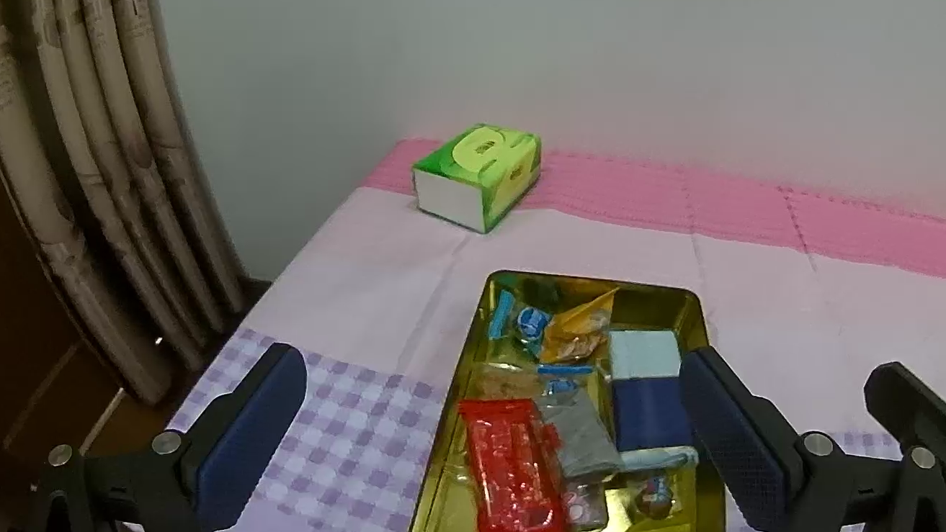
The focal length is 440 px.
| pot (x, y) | Pot not found. |
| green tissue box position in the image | 479,174 |
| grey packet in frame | True. |
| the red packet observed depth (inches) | 9.1 |
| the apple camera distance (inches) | Not in frame. |
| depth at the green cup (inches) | Not visible. |
